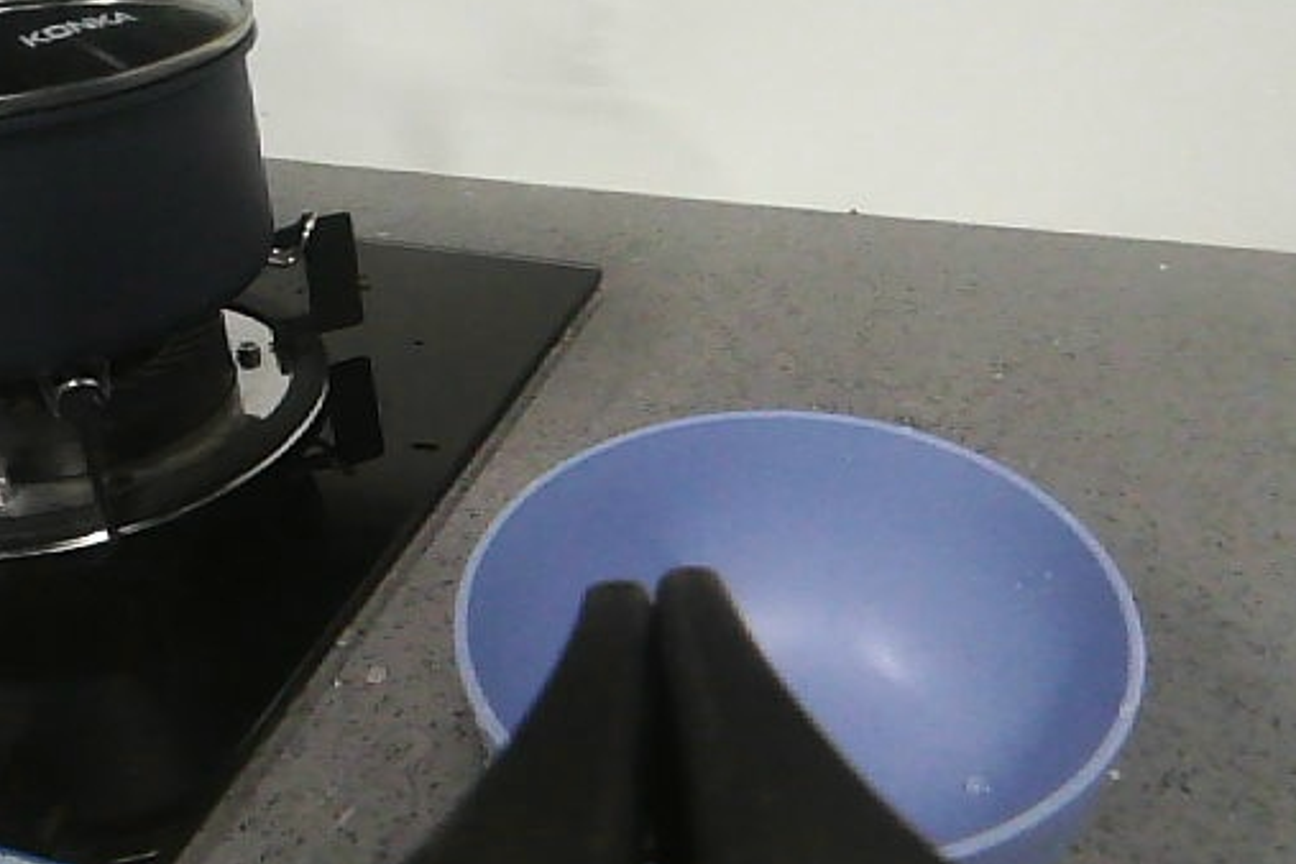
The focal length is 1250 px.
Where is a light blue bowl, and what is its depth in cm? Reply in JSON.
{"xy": [947, 622], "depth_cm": 33.4}
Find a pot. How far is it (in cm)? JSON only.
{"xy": [49, 190], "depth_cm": 35.7}
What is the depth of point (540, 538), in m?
0.32
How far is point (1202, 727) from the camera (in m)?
0.34
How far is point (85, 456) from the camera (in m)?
0.40
